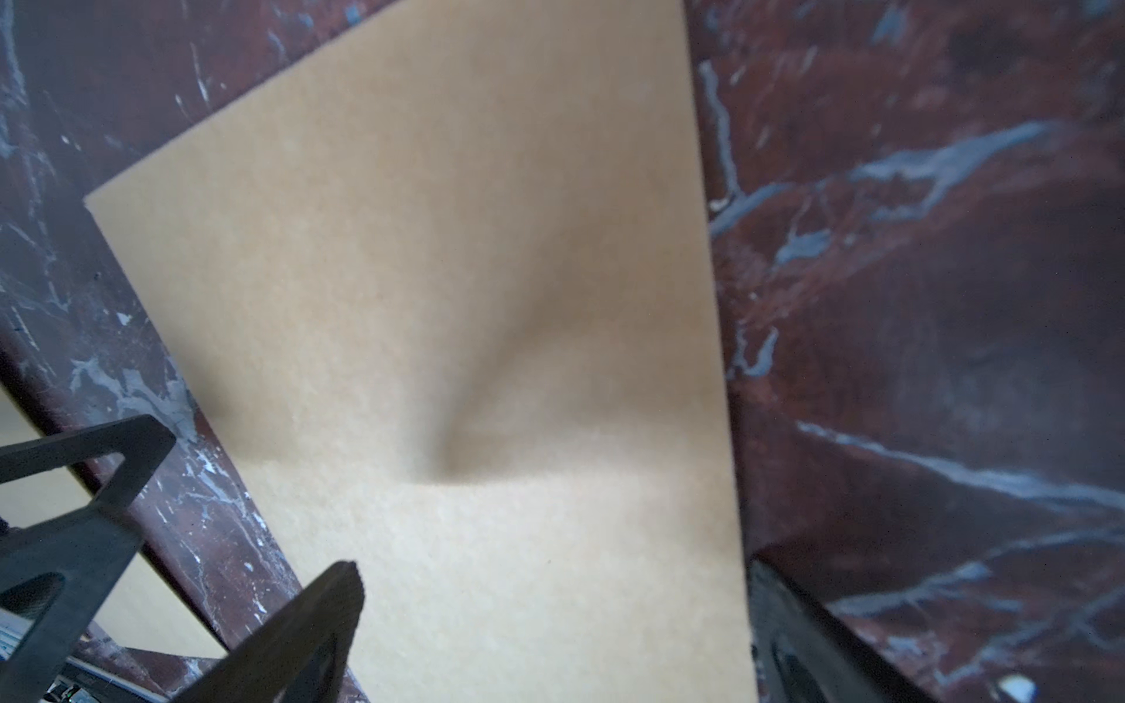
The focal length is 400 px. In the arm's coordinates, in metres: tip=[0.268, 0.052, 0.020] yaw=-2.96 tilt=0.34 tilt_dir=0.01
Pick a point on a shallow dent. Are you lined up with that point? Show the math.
Shallow dent: at (450, 463)
Where the gripper would land: (568, 534)
Error right in the image ≈ -0.035 m
Error up in the image ≈ 0.013 m
Image right, in the arm's axes = (cos(yaw), sin(yaw)) = (cos(-2.96), sin(-2.96)) = (-0.984, -0.181)
Image up, in the arm's axes = (-sin(yaw), cos(yaw)) = (0.181, -0.984)
Move = error right × image right + error up × image up = -0.035 × (-0.984, -0.181) + 0.013 × (0.181, -0.984) = (0.037, -0.006) m
New position = tip + move = (0.268, 0.052) + (0.037, -0.006) = (0.305, 0.046) m
Length of the move = √(0.037² + (-0.006)²) = 0.037 m
Lined up (within 0.02 m)? 0.037 ≥ 0.02, so no
